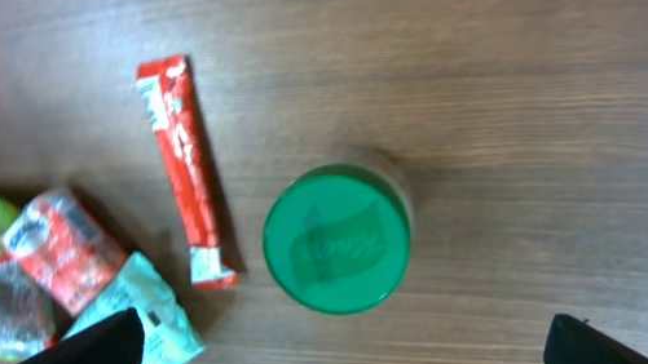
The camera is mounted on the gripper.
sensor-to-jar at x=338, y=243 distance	0.175 m
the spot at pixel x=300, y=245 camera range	0.179 m
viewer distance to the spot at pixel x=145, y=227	0.302 m
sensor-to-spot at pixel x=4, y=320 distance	0.317 m
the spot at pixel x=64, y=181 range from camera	0.310 m
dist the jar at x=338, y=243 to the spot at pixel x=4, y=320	0.289 m
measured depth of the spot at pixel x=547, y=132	0.230 m
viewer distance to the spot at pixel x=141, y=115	0.284 m
